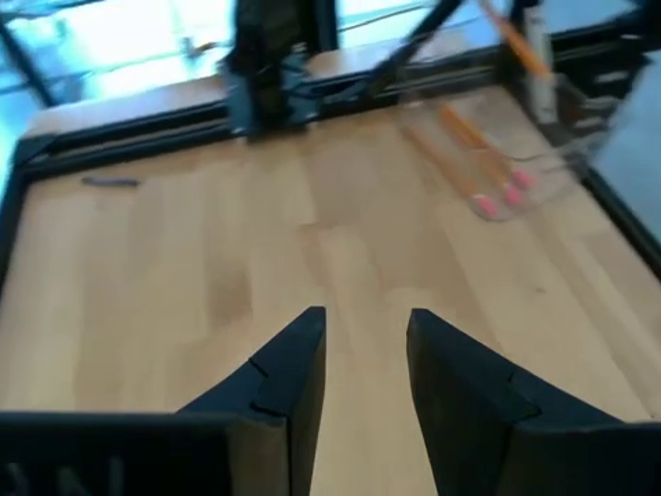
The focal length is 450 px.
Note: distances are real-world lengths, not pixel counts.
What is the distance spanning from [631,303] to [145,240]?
55.0 centimetres

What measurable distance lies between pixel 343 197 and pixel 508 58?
1.148ft

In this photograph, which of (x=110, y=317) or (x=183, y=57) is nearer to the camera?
(x=110, y=317)

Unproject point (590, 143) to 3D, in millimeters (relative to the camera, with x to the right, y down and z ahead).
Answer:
(330, -132, 565)

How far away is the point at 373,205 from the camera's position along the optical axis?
55.7 centimetres

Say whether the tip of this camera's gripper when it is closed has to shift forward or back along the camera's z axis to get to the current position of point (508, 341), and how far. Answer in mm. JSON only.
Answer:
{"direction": "forward", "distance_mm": 328}

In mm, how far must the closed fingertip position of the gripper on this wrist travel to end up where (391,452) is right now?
320

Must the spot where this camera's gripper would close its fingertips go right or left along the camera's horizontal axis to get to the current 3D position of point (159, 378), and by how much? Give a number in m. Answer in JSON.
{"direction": "left", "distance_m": 0.181}

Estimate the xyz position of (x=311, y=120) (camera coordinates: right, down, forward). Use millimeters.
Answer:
(-27, -183, 641)

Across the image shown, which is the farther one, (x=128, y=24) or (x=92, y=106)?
(x=128, y=24)

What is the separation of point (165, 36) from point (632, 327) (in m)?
2.742

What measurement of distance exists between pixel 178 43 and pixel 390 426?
2.609m

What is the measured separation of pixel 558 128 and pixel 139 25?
107.58 inches

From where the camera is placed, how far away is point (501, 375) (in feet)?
0.228

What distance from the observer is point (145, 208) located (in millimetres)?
586

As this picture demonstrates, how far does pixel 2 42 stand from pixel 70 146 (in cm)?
166.3

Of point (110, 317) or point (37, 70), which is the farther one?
point (37, 70)

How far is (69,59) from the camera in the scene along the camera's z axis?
244.7 centimetres

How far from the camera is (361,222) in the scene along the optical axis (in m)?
0.543

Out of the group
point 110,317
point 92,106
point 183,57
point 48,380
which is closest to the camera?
point 48,380

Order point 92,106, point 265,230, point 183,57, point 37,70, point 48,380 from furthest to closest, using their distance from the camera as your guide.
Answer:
point 183,57
point 37,70
point 92,106
point 265,230
point 48,380

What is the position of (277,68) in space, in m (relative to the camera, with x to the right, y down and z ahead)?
(-0.070, -0.238, 0.592)

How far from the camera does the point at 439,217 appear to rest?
0.538 meters

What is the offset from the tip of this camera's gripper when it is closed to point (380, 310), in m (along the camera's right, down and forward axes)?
(0.043, 0.046, 0.359)

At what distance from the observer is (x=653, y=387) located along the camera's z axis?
40.0cm

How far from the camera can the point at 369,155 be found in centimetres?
61.3

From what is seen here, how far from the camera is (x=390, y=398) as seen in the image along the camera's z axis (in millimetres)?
413
